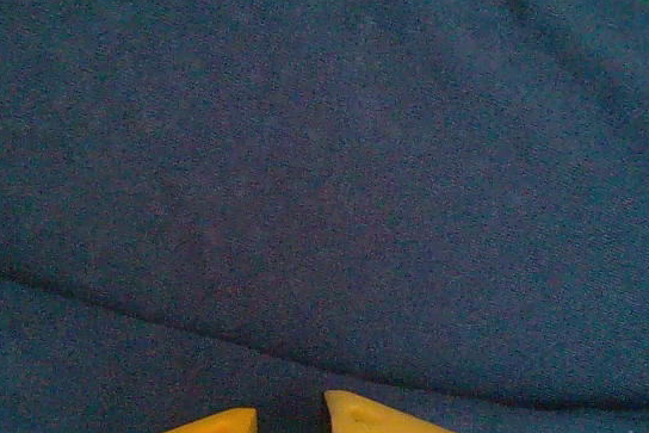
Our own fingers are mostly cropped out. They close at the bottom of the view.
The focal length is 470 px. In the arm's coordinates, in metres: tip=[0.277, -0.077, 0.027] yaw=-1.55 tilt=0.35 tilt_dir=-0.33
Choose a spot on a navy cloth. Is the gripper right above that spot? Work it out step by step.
Navy cloth: pixel (385, 172)
Where the gripper would land: (281, 385)
Error right in the picture ~ 0.025 m
Error up in the picture ~ 0.048 m
Picture right, in the arm's axes = (cos(yaw), sin(yaw)) = (cos(-1.55), sin(-1.55)) = (0.021, -1.000)
Picture up, in the arm's axes = (-sin(yaw), cos(yaw)) = (1.000, 0.021)
Move = error right * picture right + error up * picture up = 0.025 * (0.021, -1.000) + 0.048 * (1.000, 0.021) = (0.049, -0.024) m
Goal = tip + move = (0.277, -0.077) + (0.049, -0.024) = (0.326, -0.101) m
Distance to move = sqrt(0.049**2 + (-0.024)**2) = 0.055 m
Lined up (within 0.02 m)? 0.055 >= 0.02, so no
